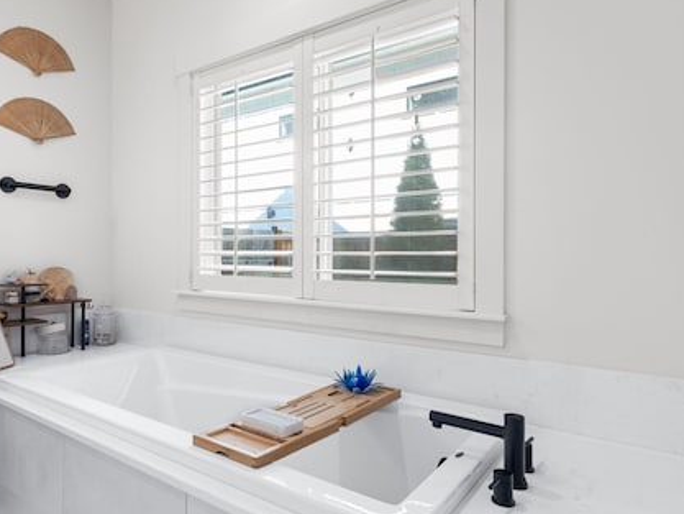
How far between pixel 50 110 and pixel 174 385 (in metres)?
1.70

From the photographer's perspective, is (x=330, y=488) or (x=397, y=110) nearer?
(x=330, y=488)

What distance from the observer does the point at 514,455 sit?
1.24m

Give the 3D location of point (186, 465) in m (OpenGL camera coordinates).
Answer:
(-0.42, -0.56, -1.28)

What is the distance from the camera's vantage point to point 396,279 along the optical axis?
203 cm

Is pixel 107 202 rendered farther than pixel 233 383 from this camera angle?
Yes

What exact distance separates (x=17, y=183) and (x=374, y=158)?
1.94 metres

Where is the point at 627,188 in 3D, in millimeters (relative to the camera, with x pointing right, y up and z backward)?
(821, 196, -1624)

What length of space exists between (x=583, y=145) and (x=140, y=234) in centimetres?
229

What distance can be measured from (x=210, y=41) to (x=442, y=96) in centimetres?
132

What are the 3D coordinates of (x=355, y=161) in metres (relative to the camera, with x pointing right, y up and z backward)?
(0.04, 0.37, -2.07)

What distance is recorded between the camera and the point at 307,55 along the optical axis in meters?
2.24

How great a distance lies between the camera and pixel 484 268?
5.95ft

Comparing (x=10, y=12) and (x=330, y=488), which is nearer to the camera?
(x=330, y=488)

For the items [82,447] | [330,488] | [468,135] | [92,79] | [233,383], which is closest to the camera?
[330,488]

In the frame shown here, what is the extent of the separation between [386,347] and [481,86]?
0.99 m

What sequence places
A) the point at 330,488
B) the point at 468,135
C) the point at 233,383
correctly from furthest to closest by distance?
1. the point at 233,383
2. the point at 468,135
3. the point at 330,488

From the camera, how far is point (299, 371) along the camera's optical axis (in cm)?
222

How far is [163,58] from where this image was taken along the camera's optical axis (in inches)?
111

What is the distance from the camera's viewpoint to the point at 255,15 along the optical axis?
95.7 inches

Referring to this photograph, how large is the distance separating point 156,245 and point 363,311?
1402 millimetres

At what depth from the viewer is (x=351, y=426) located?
1.80m

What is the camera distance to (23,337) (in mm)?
2528
